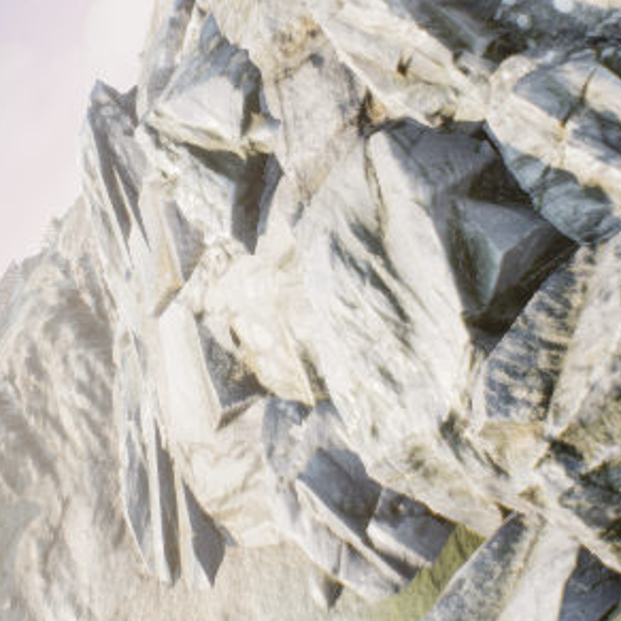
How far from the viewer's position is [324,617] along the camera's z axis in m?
15.6

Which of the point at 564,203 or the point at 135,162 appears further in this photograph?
the point at 135,162

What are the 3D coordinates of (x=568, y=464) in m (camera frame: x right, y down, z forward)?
(2.73, 1.63, 8.50)

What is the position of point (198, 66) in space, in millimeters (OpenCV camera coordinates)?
(-2992, -6488, 17246)

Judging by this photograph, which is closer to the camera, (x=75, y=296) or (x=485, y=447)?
(x=485, y=447)

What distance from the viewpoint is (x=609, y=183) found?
991 cm

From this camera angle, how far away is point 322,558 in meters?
15.3

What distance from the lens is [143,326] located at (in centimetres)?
2370

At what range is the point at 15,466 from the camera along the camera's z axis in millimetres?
33158

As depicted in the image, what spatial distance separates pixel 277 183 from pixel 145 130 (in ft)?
15.8

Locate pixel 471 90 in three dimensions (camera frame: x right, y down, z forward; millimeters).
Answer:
(2421, -3519, 11099)

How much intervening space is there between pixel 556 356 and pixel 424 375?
2750 millimetres

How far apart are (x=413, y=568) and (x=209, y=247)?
368 inches

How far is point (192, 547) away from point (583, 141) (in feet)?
53.4

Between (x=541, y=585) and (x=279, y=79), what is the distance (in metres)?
10.5

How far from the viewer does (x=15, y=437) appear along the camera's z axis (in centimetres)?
3446

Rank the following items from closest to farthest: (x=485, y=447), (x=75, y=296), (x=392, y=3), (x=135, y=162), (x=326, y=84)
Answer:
(x=485, y=447) < (x=392, y=3) < (x=326, y=84) < (x=135, y=162) < (x=75, y=296)

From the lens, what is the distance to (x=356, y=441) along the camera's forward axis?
1311cm

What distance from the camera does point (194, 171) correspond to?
1724cm

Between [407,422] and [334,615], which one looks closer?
[407,422]

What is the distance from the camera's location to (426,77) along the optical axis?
453 inches

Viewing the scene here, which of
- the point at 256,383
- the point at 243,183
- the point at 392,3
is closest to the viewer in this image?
the point at 392,3

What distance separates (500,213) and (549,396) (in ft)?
10.4
